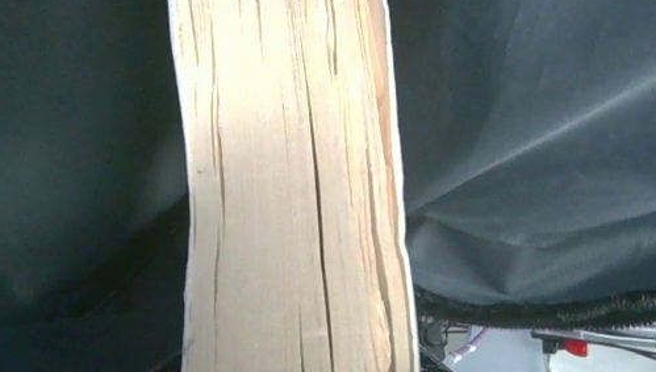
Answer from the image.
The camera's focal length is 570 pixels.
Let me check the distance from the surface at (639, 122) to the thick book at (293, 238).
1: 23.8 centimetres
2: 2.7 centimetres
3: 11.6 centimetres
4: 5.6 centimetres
3
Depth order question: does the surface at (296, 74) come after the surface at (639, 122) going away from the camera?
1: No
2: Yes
1
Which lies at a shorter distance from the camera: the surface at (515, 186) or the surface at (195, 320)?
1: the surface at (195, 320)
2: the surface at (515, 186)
1
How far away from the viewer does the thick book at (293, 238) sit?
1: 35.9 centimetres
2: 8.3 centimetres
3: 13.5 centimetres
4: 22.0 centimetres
2
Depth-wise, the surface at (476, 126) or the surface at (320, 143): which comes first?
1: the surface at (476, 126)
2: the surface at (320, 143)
2
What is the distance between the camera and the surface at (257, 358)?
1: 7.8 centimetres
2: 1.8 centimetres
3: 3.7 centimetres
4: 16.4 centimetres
1
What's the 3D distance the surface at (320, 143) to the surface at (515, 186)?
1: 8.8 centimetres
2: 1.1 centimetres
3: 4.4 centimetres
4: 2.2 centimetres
1
